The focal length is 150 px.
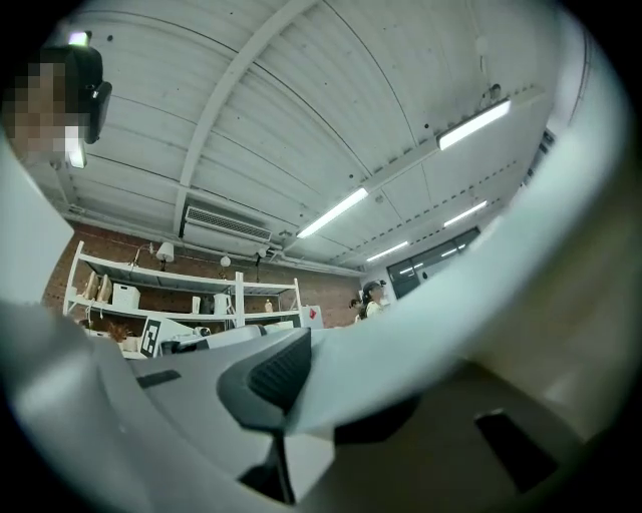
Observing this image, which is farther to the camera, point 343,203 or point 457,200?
point 457,200

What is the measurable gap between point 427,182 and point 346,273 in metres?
3.286

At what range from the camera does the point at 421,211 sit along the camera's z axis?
3060 mm

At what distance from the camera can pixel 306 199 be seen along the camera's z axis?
221.9cm

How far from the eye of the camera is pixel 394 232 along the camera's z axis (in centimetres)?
355.1

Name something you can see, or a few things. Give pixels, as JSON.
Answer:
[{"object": "cloth", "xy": [430, 330]}]

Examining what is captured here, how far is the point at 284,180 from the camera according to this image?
1.827 metres

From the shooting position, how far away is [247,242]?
2.355m

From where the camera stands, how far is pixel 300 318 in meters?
2.361

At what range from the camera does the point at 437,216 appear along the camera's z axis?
9.667ft

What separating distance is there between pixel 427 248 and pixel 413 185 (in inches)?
121.56

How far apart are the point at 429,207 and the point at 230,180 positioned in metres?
3.869

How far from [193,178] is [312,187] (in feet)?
5.180

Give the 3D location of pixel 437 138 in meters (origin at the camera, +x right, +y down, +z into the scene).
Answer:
(1.229, -1.224, 1.123)

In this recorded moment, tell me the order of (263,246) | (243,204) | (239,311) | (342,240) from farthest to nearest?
(342,240) → (263,246) → (243,204) → (239,311)

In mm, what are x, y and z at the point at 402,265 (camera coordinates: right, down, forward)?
(2791, 369, 4818)

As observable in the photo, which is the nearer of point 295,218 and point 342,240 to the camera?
point 295,218

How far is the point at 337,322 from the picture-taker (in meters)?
3.983
